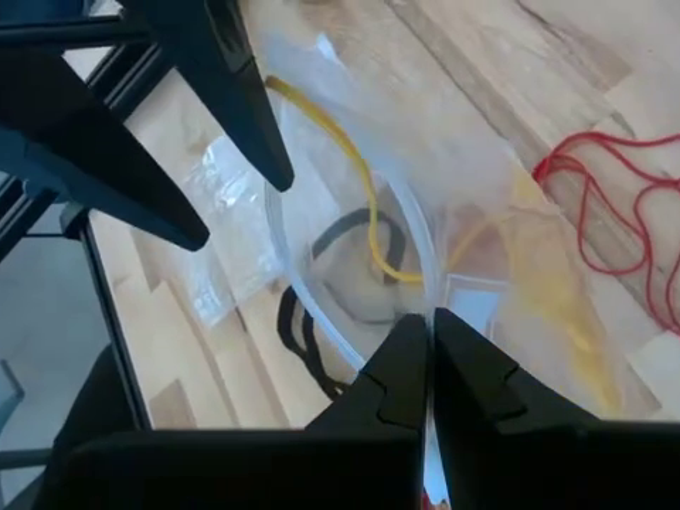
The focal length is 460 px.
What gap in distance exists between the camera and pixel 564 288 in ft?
0.870

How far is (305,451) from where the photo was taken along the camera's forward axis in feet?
0.114

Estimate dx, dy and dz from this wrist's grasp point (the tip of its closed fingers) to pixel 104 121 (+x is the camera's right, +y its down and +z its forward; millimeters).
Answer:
(-94, -60, 43)

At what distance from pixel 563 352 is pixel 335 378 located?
15.9cm

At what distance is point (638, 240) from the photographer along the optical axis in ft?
0.819

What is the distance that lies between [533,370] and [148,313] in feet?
1.180

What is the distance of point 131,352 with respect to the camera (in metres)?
0.466

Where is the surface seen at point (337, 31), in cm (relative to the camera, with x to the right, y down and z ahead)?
(-0.1, -19.2, 39.6)

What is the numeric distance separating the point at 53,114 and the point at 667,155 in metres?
0.292

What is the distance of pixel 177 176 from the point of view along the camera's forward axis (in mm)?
475

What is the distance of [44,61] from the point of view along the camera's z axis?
14.8 centimetres

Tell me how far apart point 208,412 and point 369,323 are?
0.170 m

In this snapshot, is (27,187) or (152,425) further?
(27,187)

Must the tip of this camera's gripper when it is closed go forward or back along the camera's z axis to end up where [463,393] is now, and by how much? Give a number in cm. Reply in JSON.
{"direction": "back", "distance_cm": 3.9}

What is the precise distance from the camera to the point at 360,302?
33.7 cm

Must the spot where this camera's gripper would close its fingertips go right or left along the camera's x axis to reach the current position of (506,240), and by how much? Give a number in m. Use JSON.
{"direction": "right", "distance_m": 0.086}

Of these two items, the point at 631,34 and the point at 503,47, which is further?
the point at 503,47

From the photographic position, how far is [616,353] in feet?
0.807

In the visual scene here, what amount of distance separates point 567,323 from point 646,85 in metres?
0.151

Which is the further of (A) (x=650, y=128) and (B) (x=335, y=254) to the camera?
(B) (x=335, y=254)

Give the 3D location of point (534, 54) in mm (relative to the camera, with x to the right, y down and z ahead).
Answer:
(132, -136, 301)

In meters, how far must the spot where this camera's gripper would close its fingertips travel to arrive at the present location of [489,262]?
0.196

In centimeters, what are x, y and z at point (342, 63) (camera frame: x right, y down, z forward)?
(0.3, -16.2, 38.9)

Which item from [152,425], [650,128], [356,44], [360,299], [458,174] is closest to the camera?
[650,128]

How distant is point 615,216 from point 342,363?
0.207 meters

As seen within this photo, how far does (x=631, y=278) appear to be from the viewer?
0.816 feet

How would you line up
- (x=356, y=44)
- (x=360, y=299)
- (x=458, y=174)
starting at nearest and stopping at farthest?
1. (x=458, y=174)
2. (x=360, y=299)
3. (x=356, y=44)
